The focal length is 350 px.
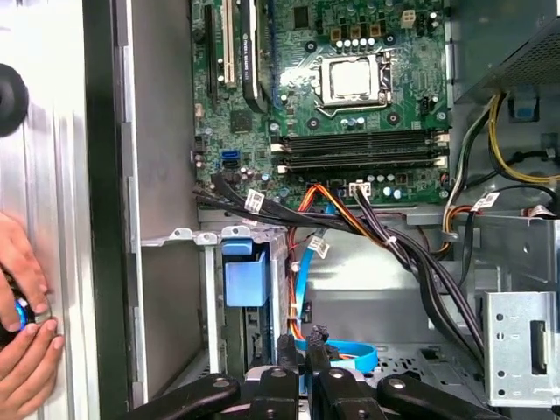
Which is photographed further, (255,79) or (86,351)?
(86,351)

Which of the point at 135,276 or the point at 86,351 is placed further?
the point at 86,351

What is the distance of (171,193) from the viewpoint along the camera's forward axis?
298 millimetres

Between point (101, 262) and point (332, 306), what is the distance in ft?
0.759

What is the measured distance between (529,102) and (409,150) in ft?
0.395

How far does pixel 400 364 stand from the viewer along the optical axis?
1.053ft

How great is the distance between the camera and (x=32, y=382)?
37.5cm

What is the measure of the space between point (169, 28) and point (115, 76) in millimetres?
138

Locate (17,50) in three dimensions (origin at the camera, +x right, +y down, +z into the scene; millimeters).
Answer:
(-305, -190, 398)

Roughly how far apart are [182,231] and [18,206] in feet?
1.033

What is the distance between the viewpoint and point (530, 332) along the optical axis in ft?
0.586

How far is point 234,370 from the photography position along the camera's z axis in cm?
21.0

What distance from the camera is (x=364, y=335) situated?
35.0 cm

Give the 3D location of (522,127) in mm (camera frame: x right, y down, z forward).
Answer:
(227, -81, 320)

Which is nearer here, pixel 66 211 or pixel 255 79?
pixel 255 79

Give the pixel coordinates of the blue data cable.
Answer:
(368, 357)

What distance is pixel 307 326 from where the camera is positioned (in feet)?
1.164

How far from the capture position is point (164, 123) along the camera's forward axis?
0.289 m
